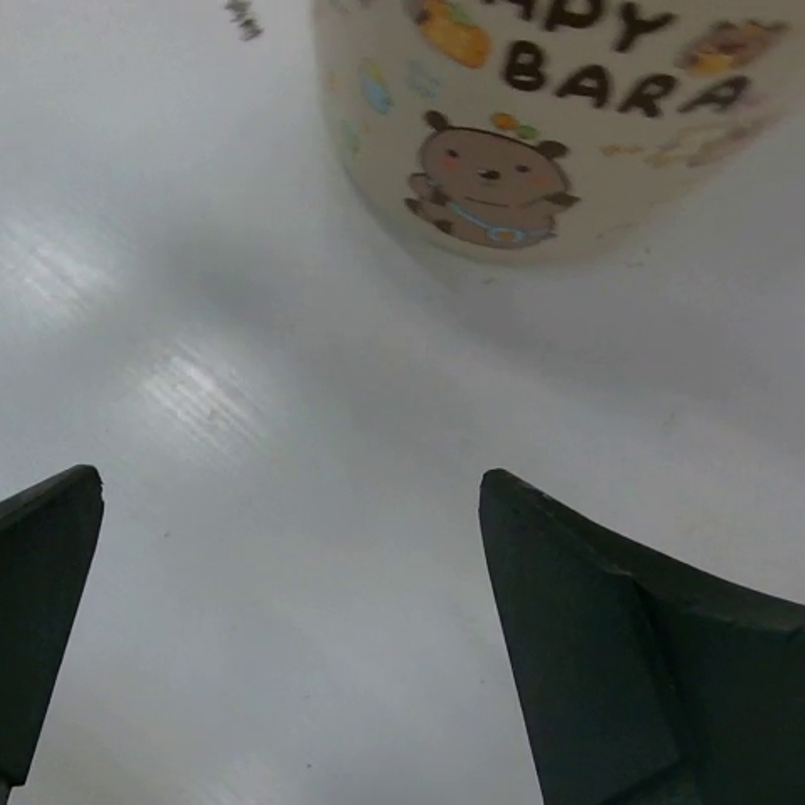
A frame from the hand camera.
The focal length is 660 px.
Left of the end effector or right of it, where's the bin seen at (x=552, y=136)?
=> right
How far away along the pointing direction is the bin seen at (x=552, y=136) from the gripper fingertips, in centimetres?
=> 13
